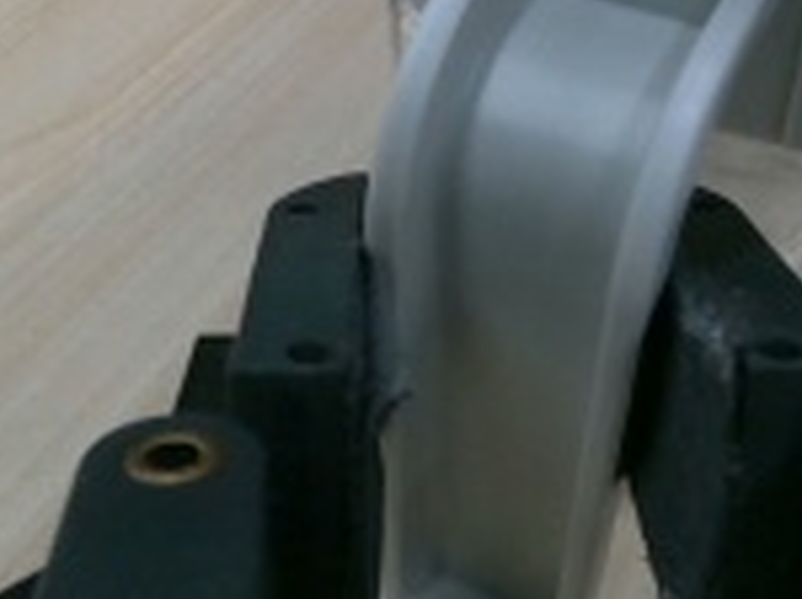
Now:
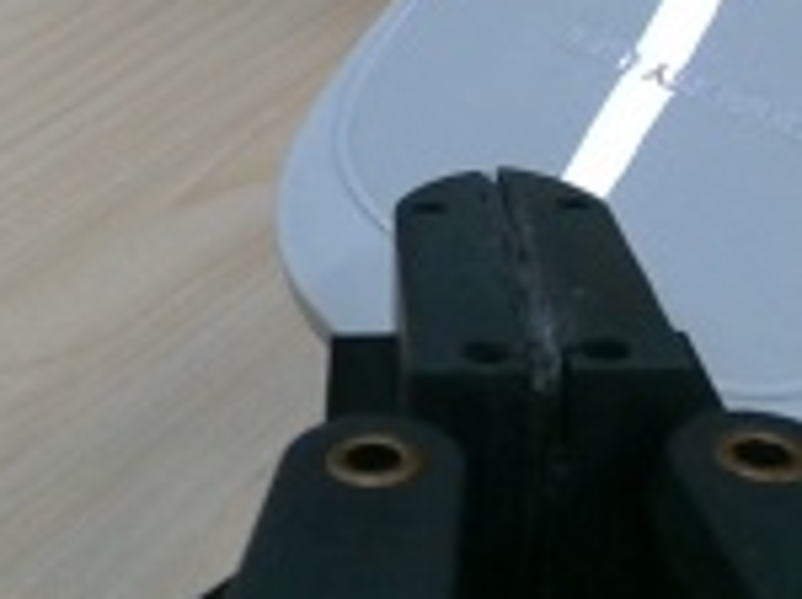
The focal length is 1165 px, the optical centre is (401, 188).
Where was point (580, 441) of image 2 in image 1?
on the gripper
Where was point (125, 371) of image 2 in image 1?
[128, 132]
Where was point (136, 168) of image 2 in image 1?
out of view
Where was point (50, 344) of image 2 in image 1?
[35, 119]
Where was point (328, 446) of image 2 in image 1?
on the gripper
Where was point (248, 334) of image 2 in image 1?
[266, 74]
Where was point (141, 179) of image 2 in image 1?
out of view
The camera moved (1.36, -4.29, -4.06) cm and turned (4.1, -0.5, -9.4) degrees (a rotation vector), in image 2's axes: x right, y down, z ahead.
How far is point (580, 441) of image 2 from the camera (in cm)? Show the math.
In image 1: it moves with the camera, so can't triangulate
Depth ~ 7.9 cm
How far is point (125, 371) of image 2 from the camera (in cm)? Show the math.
In image 1: (128, 132)
Lens distortion: small
Without the rotation = (128, 132) rotated by (-4.1, 0.5, 9.4) degrees = (145, 172)
Parallax in y = 172 - 371 = -199 px
Pixels from centre = 172 - 188 = -16 px
Depth = (focal length * move down - pixels from centre * move ahead) / parallax = (1165 * (-4.29) - (-16) * (-4.06)) / (-199) = (-4997.85 - 64.96) / (-199) = -5062.81 / (-199) = 25.4 cm
